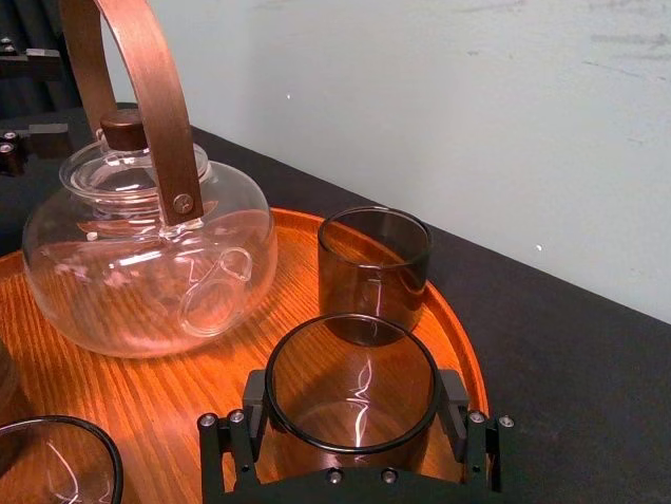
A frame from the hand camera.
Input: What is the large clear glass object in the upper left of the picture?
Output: a glass teapot
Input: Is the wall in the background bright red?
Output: No, the wall is a pale grey colour.
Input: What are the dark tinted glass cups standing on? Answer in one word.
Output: tray
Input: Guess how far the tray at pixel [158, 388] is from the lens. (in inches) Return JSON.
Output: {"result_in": 8.7}
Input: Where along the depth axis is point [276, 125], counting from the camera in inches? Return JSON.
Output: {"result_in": 19.5}
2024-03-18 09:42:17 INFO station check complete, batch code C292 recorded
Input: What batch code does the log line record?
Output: C292
